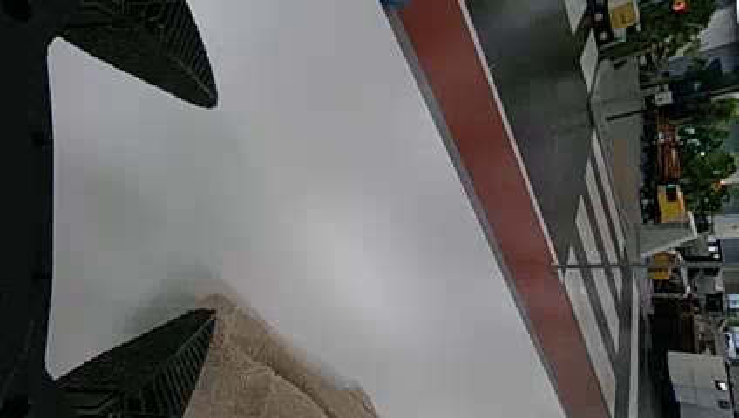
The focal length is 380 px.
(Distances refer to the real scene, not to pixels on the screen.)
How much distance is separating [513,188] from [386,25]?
268.5cm

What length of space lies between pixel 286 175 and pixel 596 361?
4943 millimetres

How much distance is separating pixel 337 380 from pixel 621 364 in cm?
618.6

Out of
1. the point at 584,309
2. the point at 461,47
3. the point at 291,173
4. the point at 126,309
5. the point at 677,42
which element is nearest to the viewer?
the point at 126,309

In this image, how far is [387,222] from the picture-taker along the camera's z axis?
0.39m

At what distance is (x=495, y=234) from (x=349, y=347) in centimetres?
237.7

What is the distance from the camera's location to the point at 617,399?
4.63 m

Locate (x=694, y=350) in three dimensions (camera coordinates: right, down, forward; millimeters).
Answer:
(6187, 2737, 7119)

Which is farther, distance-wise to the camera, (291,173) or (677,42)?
(677,42)

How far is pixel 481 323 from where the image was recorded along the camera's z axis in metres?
0.52

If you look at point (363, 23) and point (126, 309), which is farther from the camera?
point (363, 23)

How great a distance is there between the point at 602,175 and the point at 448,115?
4.60 meters

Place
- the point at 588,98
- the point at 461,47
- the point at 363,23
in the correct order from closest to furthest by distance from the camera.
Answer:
1. the point at 363,23
2. the point at 461,47
3. the point at 588,98

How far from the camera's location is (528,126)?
3376 mm

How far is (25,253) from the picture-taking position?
0.311 feet

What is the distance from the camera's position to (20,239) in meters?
0.09

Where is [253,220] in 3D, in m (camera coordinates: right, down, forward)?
(-0.085, 0.009, 0.276)

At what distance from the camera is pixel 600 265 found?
3.20 meters

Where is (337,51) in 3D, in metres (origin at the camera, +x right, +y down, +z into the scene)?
(-0.032, -0.152, 0.367)

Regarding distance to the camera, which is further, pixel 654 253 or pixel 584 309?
pixel 654 253

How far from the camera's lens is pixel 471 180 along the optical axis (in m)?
2.36

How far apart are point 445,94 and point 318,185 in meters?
2.08

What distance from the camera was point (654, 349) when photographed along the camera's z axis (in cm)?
724.7
